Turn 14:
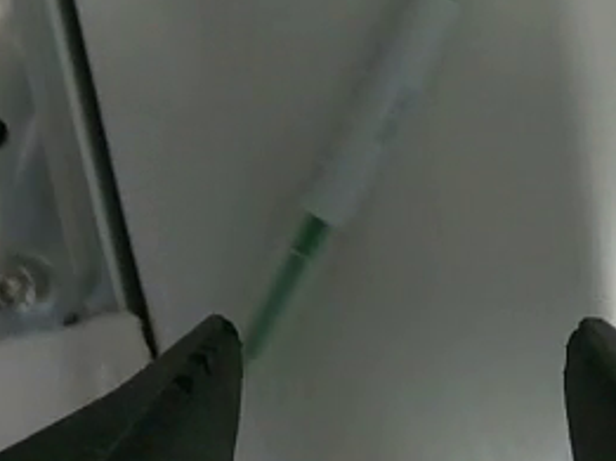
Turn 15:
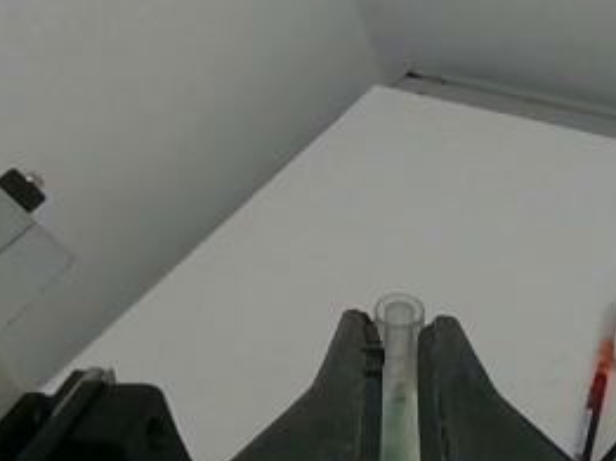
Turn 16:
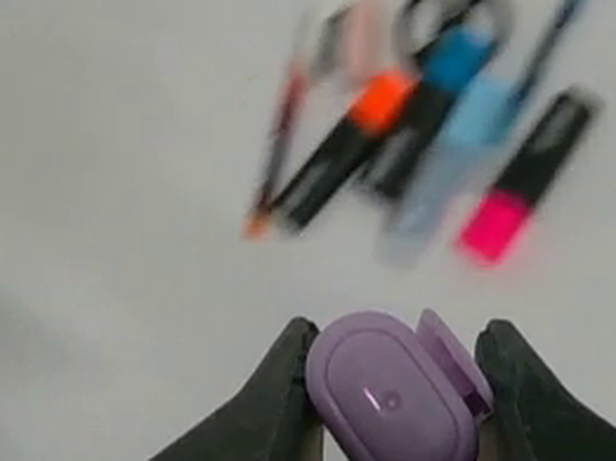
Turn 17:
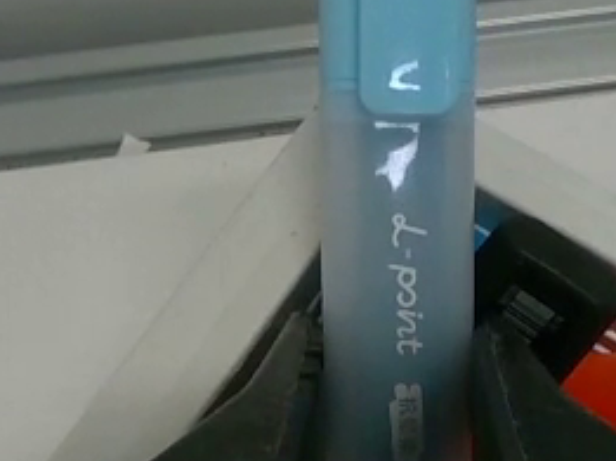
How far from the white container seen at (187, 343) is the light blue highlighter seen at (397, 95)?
0.056 m

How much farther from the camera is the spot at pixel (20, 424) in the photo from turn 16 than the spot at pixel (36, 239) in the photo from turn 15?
0.382 m

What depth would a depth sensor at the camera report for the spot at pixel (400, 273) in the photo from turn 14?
0.187 m

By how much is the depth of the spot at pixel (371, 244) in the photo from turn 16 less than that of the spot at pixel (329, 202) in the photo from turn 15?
0.286 m

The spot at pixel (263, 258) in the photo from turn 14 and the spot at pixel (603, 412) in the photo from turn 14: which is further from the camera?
the spot at pixel (263, 258) in the photo from turn 14

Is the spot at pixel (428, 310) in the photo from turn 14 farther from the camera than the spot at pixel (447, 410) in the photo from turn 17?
yes

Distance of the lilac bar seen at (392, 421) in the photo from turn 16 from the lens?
0.116 m

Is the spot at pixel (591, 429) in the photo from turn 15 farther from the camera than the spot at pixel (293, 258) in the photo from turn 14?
yes

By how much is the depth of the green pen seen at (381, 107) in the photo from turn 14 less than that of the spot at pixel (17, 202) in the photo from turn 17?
0.130 m

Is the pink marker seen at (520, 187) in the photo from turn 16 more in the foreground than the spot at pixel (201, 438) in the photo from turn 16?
no

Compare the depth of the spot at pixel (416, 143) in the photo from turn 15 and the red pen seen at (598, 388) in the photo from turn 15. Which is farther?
the spot at pixel (416, 143) in the photo from turn 15

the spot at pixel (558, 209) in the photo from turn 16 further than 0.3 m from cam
yes

